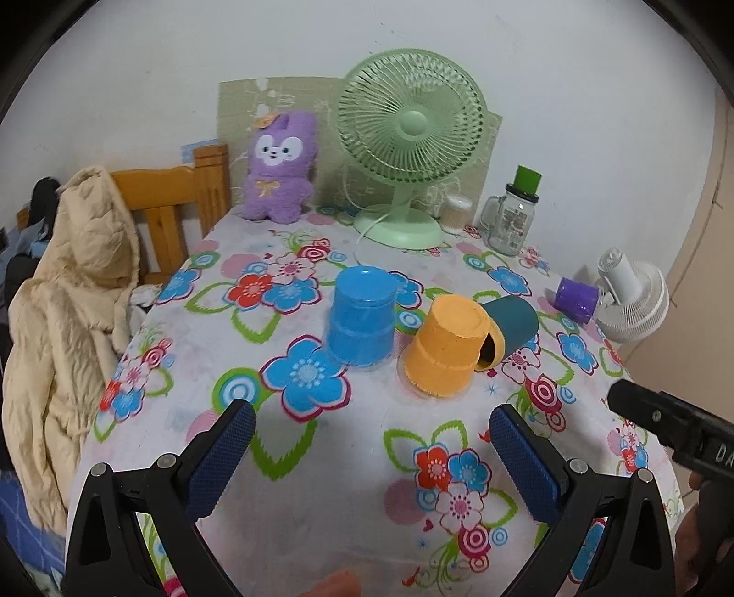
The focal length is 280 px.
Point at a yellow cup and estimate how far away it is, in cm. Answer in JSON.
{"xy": [439, 361], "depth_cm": 22.4}
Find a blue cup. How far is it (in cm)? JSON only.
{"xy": [360, 330], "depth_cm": 24.0}
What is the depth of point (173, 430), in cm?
18.6
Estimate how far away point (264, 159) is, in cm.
42.1
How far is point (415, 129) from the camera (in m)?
0.302
